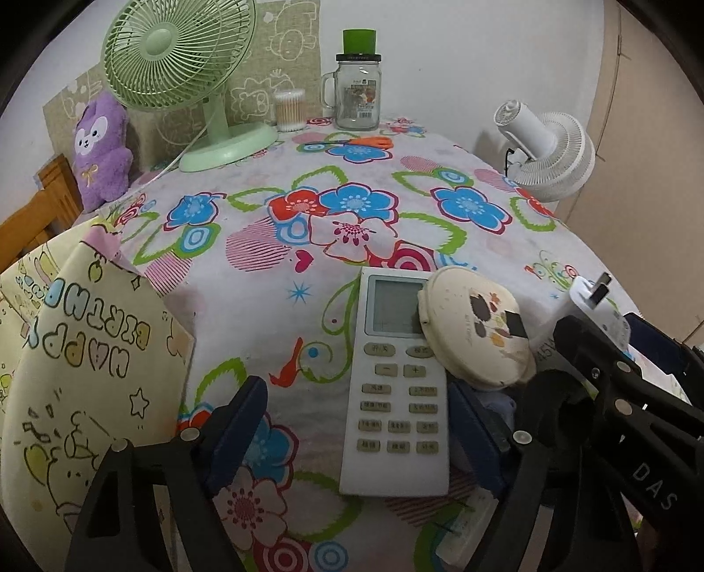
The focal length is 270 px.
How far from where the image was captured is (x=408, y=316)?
13.3 cm

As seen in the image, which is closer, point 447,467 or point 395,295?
point 447,467

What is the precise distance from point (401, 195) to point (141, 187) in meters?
0.407

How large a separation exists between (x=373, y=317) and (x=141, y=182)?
473 mm

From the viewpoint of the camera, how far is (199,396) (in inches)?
4.91

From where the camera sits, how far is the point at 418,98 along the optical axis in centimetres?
47.5

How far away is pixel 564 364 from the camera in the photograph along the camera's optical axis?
11.2cm

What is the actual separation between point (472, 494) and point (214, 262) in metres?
0.224

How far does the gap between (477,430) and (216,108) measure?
47.0 centimetres

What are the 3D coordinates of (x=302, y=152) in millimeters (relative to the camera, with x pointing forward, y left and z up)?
(316, 70, 208)

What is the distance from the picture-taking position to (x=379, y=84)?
12.70 inches

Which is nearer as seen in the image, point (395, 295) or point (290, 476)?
point (290, 476)

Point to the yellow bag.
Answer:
(88, 335)

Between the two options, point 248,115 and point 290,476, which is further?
point 248,115

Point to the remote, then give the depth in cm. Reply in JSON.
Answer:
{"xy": [396, 387], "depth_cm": 11.1}

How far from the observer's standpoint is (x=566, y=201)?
846 millimetres

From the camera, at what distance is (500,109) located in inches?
18.07

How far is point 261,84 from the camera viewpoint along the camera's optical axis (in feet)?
1.171

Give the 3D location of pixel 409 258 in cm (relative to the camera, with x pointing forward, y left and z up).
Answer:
(18.6, -3.9, 3.4)
